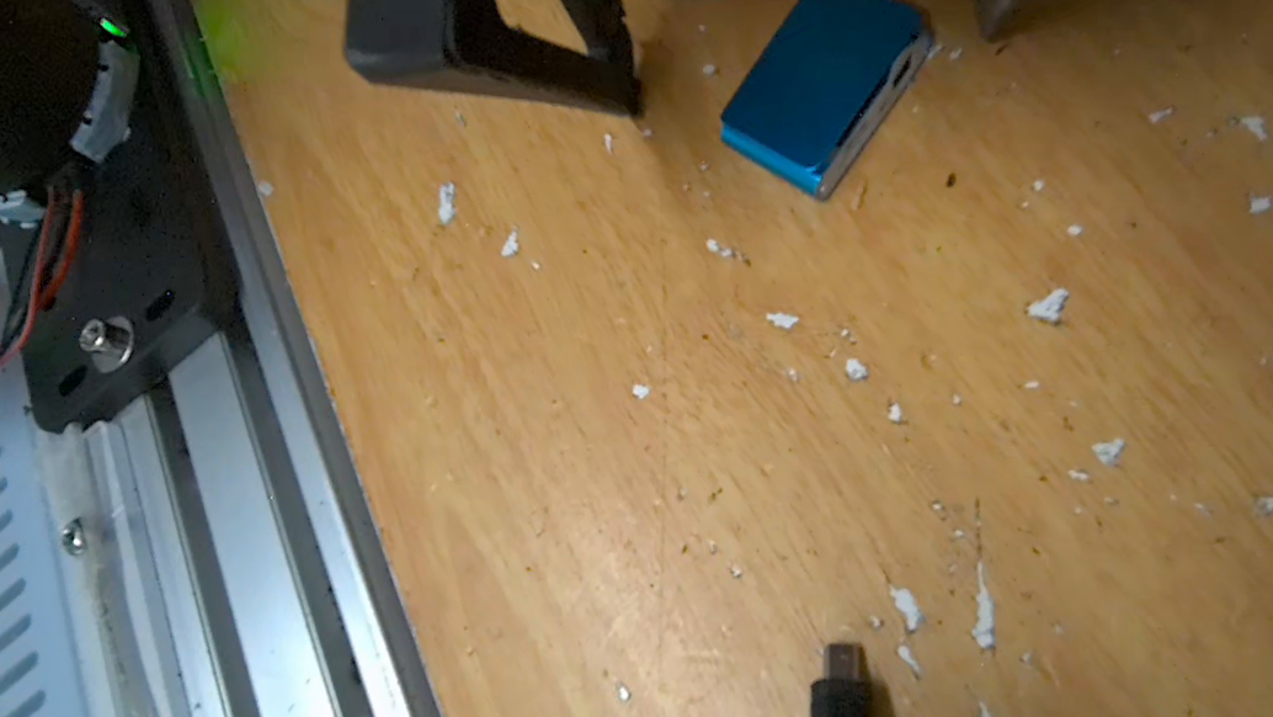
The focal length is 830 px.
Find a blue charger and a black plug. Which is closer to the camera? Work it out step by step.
Blue charger: at (840, 60), depth ≈ 18.2 cm
Black plug: at (840, 691), depth ≈ 15.2 cm
Depths: 15.2 < 18.2
Closer: black plug
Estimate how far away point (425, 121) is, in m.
0.23
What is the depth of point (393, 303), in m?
0.22
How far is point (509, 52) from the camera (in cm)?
15.0
